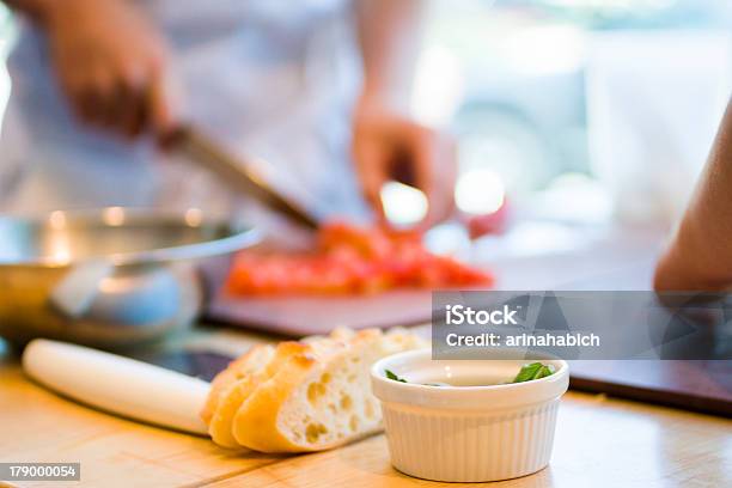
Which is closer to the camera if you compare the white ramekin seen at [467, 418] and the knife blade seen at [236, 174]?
white ramekin

